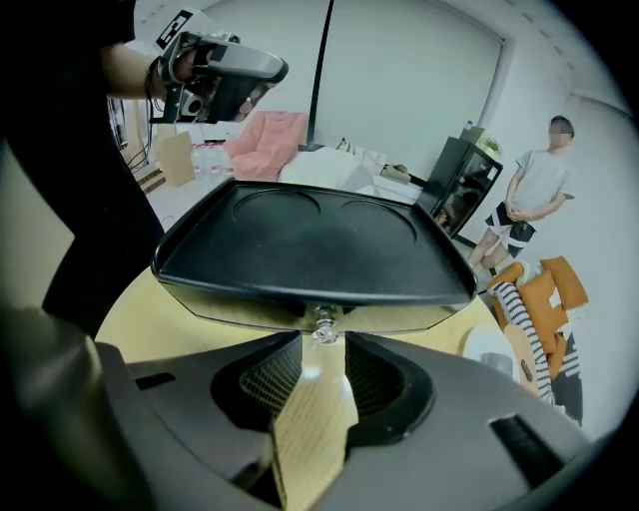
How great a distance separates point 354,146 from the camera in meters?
1.370

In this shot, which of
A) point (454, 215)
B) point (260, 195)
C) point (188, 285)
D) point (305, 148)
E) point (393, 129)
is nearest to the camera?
point (188, 285)

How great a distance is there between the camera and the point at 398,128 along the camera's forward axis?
3.879ft

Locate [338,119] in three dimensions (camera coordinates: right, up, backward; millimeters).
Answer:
(181, 1459, -1281)

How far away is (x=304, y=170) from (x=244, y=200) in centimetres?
135.8

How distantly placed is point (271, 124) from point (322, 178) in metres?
0.877

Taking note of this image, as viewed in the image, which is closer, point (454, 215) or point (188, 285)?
point (188, 285)

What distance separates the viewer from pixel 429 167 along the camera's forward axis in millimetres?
1353

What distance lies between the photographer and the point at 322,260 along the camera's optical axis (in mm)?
99

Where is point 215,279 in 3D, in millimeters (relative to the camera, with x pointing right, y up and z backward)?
(-64, -15, -79)

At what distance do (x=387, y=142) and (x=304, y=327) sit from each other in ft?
6.249

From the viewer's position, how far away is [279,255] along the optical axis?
9.7 cm

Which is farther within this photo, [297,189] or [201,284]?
[297,189]

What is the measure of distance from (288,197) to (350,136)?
1806mm

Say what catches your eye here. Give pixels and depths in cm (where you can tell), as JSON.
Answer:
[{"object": "container", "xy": [309, 234], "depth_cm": 11.1}, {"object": "small clear knob", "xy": [321, 324]}]

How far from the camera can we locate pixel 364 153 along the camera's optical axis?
1.370 metres

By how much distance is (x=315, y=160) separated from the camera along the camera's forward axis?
4.247 feet

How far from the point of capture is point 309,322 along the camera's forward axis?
100 mm
